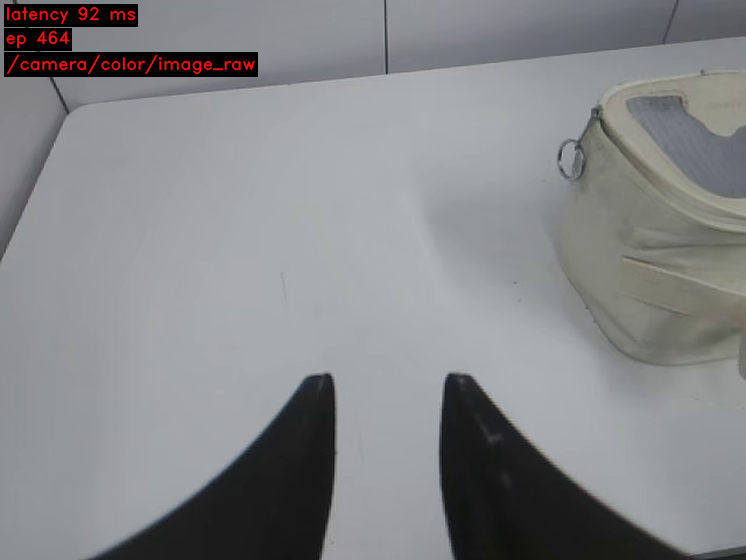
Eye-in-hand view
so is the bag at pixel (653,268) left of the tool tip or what no
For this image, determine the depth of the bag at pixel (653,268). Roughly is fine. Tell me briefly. The camera is 13 inches from the bag at pixel (653,268).
